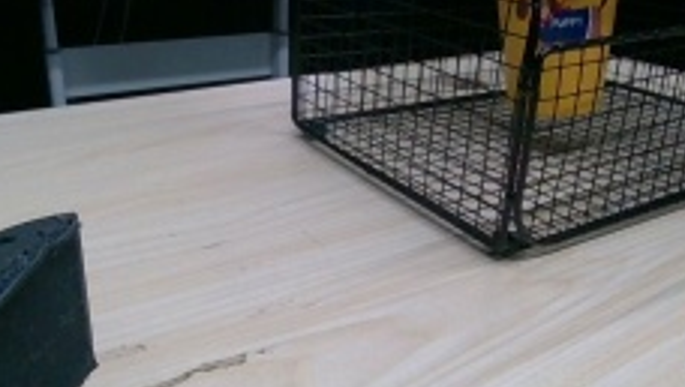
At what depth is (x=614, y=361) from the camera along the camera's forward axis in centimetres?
24.2

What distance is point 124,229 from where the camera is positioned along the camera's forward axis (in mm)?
321

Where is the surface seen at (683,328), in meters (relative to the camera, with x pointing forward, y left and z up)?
(0.262, -0.137, -0.054)

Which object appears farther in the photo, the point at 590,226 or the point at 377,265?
the point at 590,226

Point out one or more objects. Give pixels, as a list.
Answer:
- basket [404,16]
- cup [560,37]

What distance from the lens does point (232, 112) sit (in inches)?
19.53

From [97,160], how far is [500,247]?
0.808 feet

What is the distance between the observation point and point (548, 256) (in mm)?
314

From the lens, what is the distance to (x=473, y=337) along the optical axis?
9.92 inches

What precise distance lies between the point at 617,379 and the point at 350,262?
12.2 cm

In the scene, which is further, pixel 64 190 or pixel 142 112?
pixel 142 112

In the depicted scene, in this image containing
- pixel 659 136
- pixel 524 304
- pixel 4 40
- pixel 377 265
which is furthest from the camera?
pixel 4 40

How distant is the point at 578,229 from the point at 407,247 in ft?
0.287

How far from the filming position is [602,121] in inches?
19.84

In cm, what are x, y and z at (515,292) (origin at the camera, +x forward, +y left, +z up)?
(28.3, -7.5, -4.3)

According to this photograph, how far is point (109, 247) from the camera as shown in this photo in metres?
0.304

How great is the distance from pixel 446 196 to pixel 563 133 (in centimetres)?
15.1

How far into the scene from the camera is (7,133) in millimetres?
429
